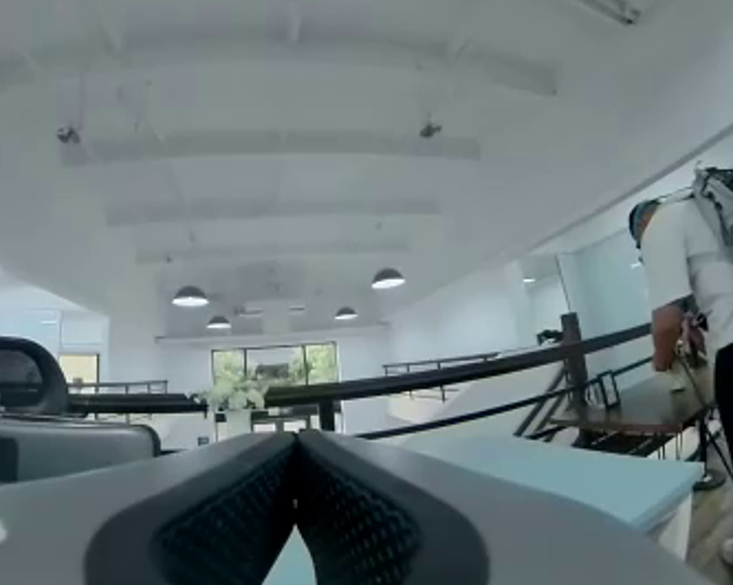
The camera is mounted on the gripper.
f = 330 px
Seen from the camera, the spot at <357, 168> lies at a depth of 4234mm.
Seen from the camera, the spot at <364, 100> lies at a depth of 3106mm.
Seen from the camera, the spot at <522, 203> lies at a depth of 3952mm.
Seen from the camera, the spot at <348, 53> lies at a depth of 2428mm.
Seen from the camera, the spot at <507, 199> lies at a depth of 4173mm.
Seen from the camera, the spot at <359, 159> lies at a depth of 4046mm.
